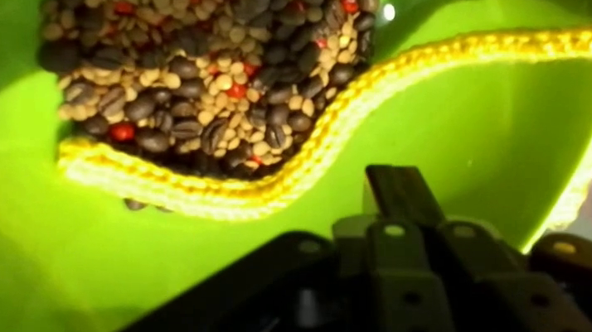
(1) Need depth of the light green bowl @ (28,270) from the camera.
Solution: 16.9 centimetres.
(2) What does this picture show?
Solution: It shows a black gripper over a bright green surface with a yellow knitted strip and a patch of mixed beans or seeds.
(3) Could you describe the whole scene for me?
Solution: A yellow knitted strip curves across a bright green surface, running along the edge of a patch of mixed dark and tan beans or seeds with a few red ones. The black jointed parts of a gripper reach in from the bottom of the view. The picture is a little blurry, with bright glare on the green surface and the strip.
(4) What's the spatial distance between the point at (103,127) and the light green bowl @ (28,270)?
Solution: 5.3 centimetres.
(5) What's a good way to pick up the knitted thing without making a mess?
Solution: Grip it gently at a spot away from the beans and lift it slowly so that nothing gets scattered.
